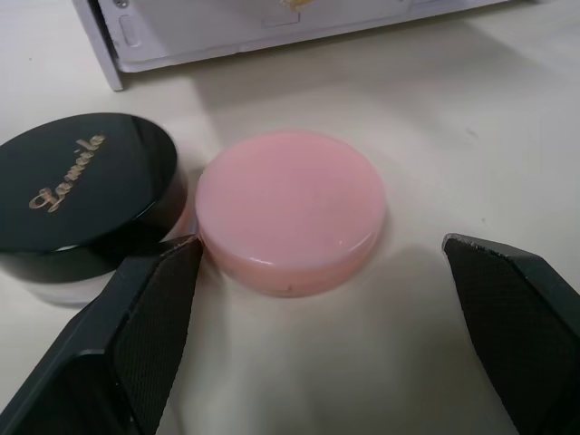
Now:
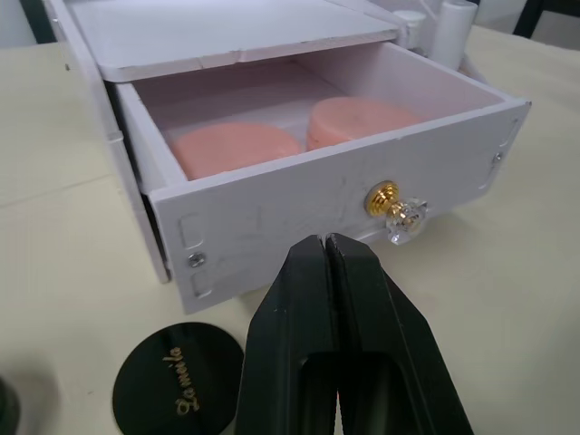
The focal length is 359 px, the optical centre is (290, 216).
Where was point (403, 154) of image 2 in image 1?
out of view
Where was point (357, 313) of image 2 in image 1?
on the gripper
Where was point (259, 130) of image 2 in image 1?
out of view
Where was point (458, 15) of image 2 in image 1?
out of view
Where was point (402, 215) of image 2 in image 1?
moved
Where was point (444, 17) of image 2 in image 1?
out of view
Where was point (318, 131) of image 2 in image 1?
out of view
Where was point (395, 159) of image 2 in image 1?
out of view
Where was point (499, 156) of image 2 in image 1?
out of view
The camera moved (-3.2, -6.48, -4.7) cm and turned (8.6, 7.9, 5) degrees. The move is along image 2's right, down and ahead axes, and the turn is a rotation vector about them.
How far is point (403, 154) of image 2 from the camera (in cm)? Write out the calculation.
Match in image 1: out of view, so can't triangulate
Depth ≈ 12.4 cm
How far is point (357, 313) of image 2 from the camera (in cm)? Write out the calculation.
Match in image 1: it moves with the camera, so can't triangulate
Depth ≈ 6.3 cm
